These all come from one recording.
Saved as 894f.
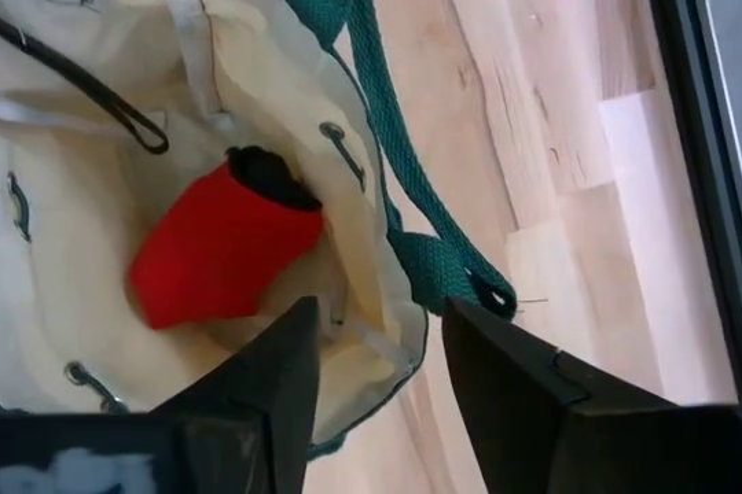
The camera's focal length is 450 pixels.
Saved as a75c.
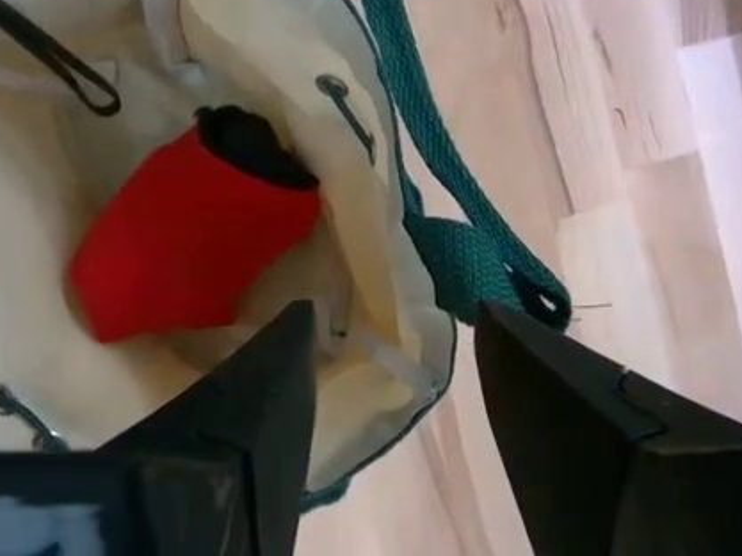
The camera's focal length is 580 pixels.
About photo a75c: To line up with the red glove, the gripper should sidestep left.
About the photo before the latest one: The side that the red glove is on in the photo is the left.
